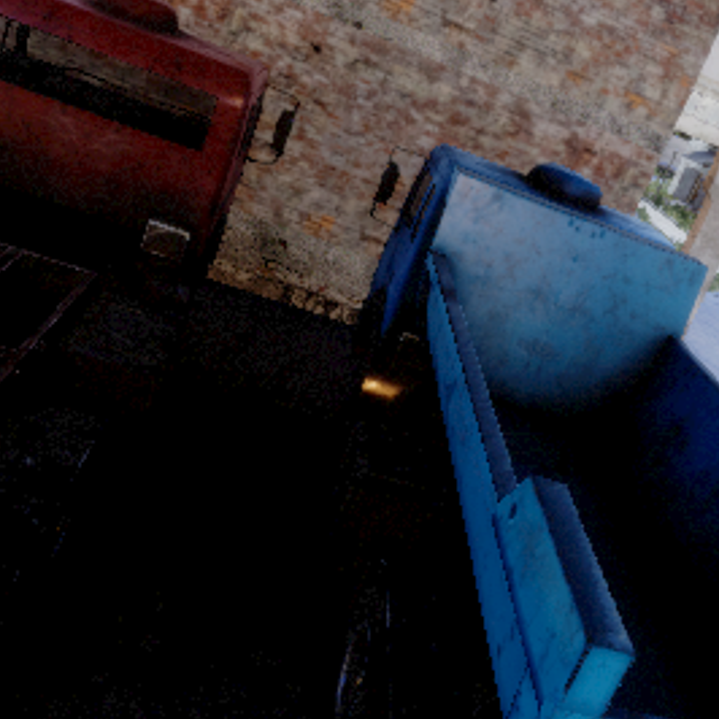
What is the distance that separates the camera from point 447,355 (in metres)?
6.80

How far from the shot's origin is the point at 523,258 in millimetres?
8333

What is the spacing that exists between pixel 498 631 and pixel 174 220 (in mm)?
6719

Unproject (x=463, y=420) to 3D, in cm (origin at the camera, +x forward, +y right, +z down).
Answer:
(578, 73, 39)

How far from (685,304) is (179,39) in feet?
19.8

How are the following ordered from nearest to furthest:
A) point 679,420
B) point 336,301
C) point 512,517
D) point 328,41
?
1. point 512,517
2. point 679,420
3. point 328,41
4. point 336,301

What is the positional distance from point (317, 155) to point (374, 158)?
0.86 meters

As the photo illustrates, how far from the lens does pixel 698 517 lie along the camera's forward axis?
6.82 metres

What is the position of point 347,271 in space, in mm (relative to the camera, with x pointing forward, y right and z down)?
(13944, -110, -1453)

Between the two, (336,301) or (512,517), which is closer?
(512,517)

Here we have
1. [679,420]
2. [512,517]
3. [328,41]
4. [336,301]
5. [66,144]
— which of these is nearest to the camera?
[512,517]

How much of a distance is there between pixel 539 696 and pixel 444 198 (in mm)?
6187

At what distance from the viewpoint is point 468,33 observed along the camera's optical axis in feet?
40.7

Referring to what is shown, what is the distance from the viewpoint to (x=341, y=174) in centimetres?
1331

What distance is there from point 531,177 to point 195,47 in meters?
3.84

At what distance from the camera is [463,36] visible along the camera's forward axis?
12440 millimetres

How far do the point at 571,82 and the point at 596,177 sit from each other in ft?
5.10

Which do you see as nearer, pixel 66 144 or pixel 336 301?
pixel 66 144

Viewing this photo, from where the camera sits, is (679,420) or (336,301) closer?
(679,420)

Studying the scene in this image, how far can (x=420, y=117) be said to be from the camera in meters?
12.9

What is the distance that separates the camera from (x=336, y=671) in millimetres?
6853

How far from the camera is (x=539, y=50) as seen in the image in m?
12.5

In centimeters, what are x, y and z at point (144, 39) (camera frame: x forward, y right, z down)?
(900, -213, -330)
